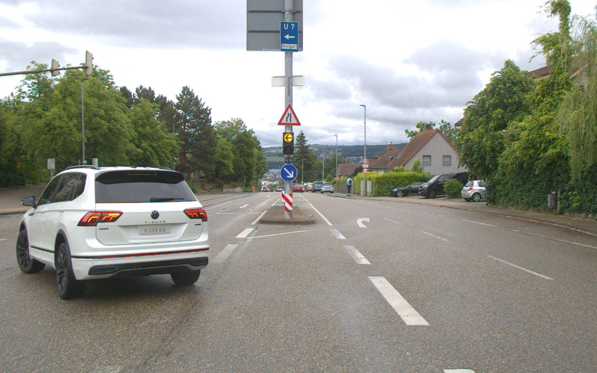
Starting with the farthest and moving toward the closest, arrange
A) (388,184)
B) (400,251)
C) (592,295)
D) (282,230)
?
(388,184) → (282,230) → (400,251) → (592,295)

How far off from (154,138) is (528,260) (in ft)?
218

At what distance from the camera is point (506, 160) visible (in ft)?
89.2

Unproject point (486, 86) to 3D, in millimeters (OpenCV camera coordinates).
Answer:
(10856, -5499, 33491)

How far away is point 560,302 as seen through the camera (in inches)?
292

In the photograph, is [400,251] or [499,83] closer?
[400,251]

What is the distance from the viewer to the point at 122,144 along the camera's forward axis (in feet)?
186

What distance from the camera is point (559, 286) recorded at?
8.37 metres

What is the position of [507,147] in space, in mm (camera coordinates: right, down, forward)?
(9893, -1746, 27580)

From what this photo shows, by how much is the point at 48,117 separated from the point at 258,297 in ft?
129

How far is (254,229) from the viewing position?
57.5 ft

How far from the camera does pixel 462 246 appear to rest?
13531 millimetres

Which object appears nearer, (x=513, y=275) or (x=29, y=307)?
(x=29, y=307)

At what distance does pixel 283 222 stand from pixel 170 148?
49905 mm

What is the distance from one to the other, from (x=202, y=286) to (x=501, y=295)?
13.1ft

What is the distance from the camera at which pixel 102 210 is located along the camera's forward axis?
6.99 meters

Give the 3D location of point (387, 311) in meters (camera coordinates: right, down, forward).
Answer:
(1.02, 1.36, 6.73)

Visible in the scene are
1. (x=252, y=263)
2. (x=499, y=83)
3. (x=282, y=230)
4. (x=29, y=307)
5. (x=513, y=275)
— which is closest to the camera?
(x=29, y=307)

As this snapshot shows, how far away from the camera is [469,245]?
1373cm

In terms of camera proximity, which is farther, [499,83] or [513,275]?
[499,83]

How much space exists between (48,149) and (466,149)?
29.7m

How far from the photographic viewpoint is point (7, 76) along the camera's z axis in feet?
77.4

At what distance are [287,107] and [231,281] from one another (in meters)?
12.5
